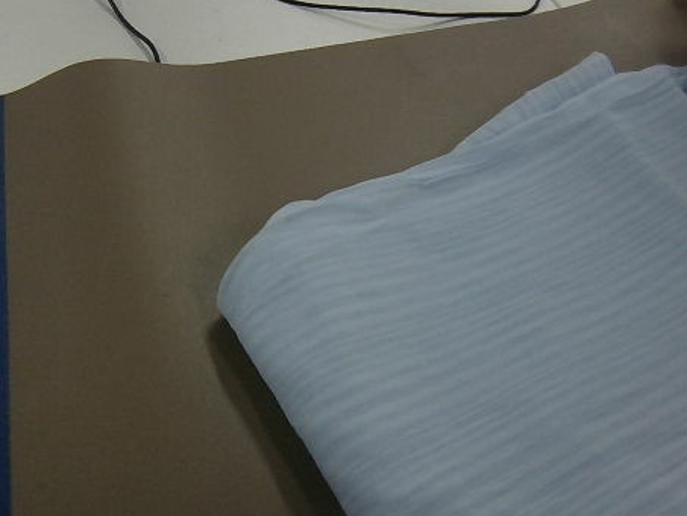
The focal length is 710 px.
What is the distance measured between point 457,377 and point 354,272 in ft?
0.163

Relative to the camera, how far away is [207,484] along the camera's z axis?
21.8 centimetres

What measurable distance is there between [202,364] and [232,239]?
5.6 cm

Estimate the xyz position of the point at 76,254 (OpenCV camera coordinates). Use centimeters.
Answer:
(-10.2, -0.1, 26.5)

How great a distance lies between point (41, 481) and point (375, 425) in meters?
0.104

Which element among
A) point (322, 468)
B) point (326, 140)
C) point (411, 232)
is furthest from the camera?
point (326, 140)

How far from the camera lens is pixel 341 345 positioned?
0.230 meters

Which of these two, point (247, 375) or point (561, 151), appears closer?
point (247, 375)

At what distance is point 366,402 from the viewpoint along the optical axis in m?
0.221

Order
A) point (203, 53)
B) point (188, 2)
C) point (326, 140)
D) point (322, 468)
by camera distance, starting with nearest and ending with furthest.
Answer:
point (322, 468), point (326, 140), point (203, 53), point (188, 2)

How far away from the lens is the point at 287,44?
1.725 feet

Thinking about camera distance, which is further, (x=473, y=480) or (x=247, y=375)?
(x=247, y=375)

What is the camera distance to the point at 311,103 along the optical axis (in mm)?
327

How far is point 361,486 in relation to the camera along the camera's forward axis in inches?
8.17

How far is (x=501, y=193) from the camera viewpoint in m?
0.299

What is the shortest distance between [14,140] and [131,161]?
0.054 m

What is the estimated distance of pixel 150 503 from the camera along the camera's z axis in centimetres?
21.2

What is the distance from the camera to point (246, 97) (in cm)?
32.6

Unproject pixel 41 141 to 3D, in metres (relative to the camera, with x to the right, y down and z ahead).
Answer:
(-0.131, -0.051, 0.299)

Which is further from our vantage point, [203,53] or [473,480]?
[203,53]

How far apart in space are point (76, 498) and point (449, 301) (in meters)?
0.141

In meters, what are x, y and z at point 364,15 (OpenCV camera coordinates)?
(0.017, -0.191, 0.553)

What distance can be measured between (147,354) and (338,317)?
0.223 feet
